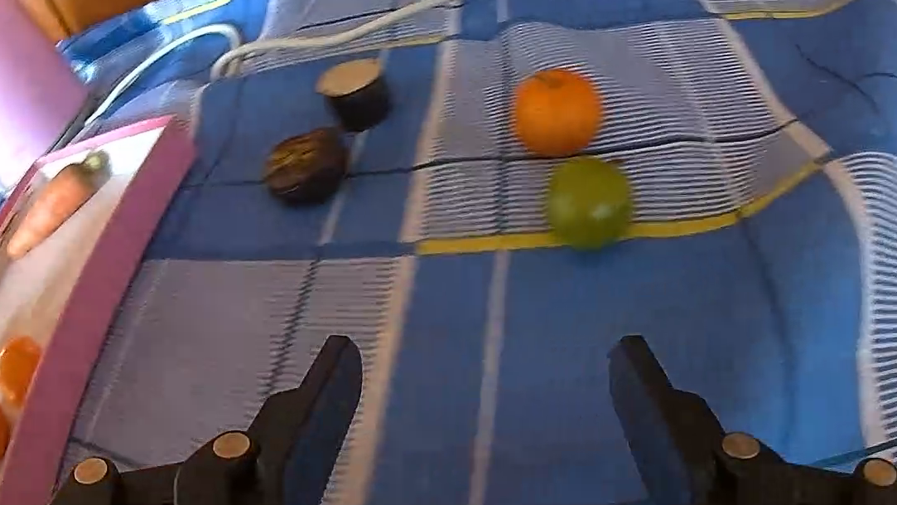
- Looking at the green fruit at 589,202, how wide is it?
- 3.0 centimetres
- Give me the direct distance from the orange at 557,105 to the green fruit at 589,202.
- 5.2 centimetres
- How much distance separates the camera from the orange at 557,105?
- 20.5 centimetres
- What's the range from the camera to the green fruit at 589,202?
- 17.3 centimetres
